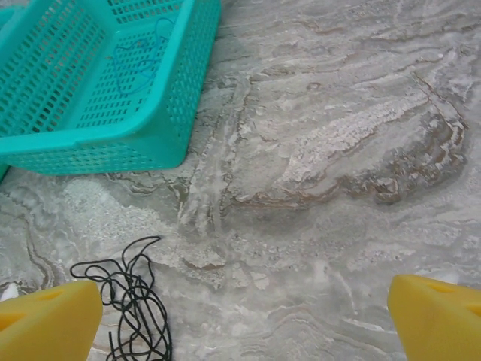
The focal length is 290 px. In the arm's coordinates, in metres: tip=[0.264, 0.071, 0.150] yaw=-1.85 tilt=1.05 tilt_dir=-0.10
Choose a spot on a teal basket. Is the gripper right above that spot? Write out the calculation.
Teal basket: at (102, 77)
Going straight down, the gripper lands at: (303, 333)
Error right in the picture ≈ -0.252 m
Error up in the picture ≈ 0.350 m
Picture right, in the arm's axes = (cos(yaw), sin(yaw)) = (cos(-1.85), sin(-1.85)) = (-0.276, -0.961)
Picture up, in the arm's axes = (-sin(yaw), cos(yaw)) = (0.961, -0.276)
Move = error right · picture right + error up · picture up = -0.252 · (-0.276, -0.961) + 0.350 · (0.961, -0.276) = (0.406, 0.146) m
New position = tip + move = (0.264, 0.071) + (0.406, 0.146) = (0.670, 0.217) m
Distance to move = √(0.406² + 0.146²) = 0.431 m
Lined up (within 0.02 m)? 0.431 ≥ 0.02, so no
